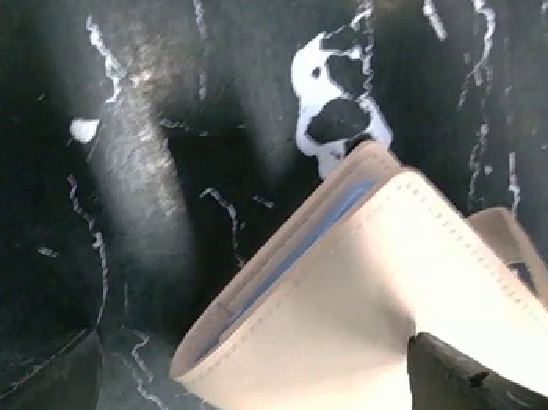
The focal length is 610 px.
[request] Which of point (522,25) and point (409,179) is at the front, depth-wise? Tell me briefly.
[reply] Closer: point (409,179)
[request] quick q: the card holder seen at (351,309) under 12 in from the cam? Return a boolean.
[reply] True
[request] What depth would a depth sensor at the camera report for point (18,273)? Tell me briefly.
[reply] 5.4 in from the camera.
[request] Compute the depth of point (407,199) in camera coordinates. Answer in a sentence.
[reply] That's 5.3 in.
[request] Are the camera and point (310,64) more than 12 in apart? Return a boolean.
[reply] False
